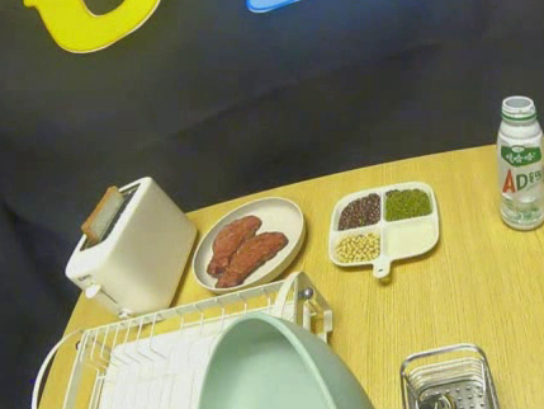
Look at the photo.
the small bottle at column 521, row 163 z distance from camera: 40 cm.
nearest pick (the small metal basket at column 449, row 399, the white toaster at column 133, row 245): The small metal basket.
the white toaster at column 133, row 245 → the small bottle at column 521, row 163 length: 54 cm.
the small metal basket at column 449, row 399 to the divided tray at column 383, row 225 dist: 31 cm.
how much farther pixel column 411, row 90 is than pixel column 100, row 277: 13 cm.
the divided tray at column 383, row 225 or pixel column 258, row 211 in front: The divided tray at column 383, row 225.
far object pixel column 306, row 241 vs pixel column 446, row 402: Pixel column 306, row 241.
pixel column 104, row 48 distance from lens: 70 cm.
